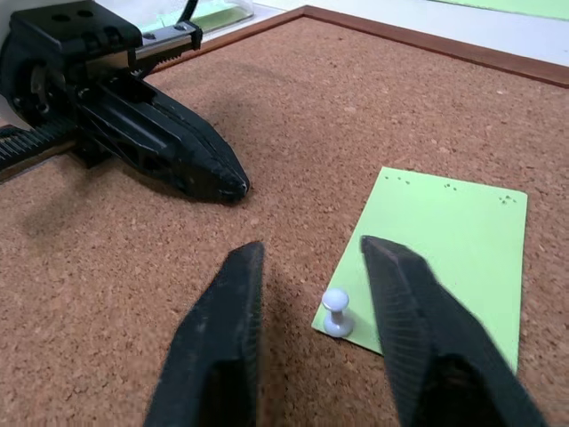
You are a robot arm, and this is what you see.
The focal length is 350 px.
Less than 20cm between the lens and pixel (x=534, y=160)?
yep
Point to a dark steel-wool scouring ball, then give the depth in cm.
dark steel-wool scouring ball not visible
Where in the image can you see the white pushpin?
(x=337, y=311)
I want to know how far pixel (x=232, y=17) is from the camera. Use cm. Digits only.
34.5
